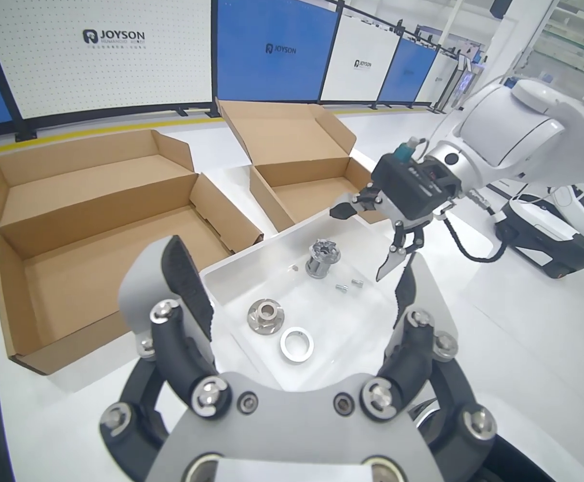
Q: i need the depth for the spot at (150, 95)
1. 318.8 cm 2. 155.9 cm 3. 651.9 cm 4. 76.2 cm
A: 2. 155.9 cm
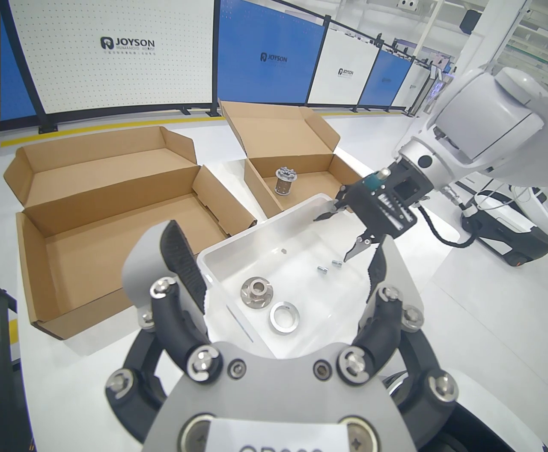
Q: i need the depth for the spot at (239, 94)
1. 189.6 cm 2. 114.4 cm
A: 1. 189.6 cm
